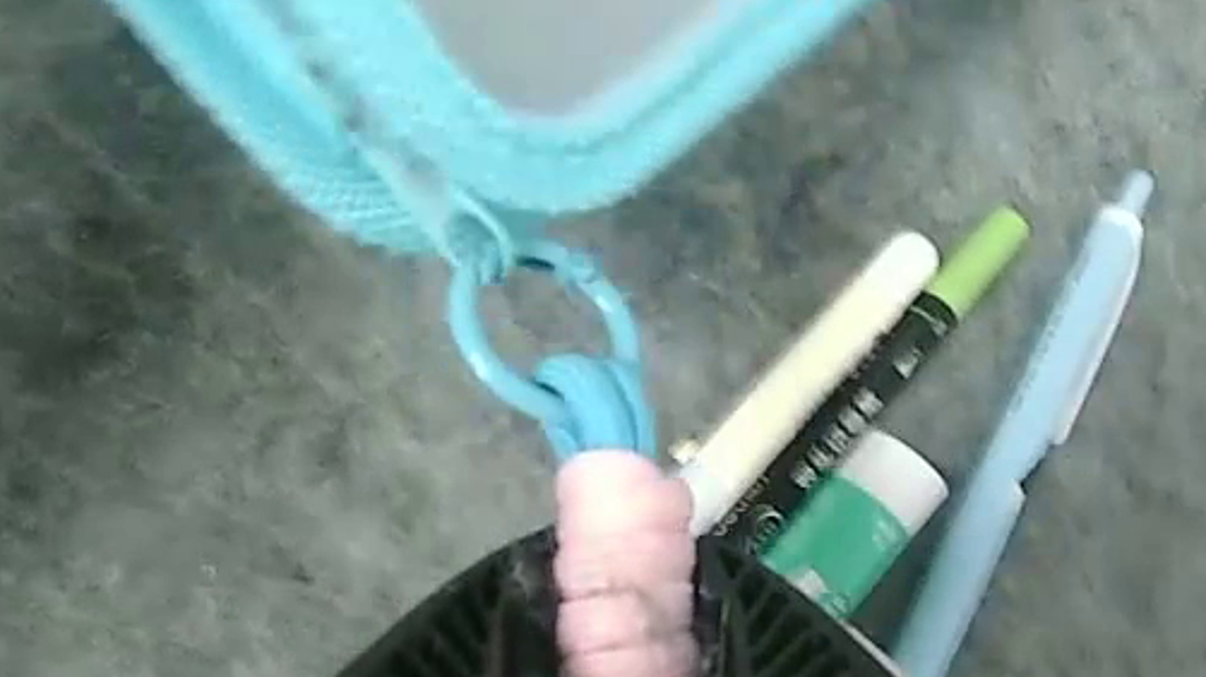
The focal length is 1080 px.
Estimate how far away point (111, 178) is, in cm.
19.8
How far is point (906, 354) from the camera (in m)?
0.217
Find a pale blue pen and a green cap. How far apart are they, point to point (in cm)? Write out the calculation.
Pale blue pen: pixel (1041, 414), depth ≈ 22.2 cm
Green cap: pixel (986, 250), depth ≈ 22.1 cm
Gap in the image plane ≈ 3.5 cm
Depth gap = 22.2 − 22.1 = 0.1 cm
Straight-line distance = √(gap in the image plane² + depth gap²) = √(3.5² + 0.1²) = 3.5 cm
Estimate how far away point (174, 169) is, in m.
0.200
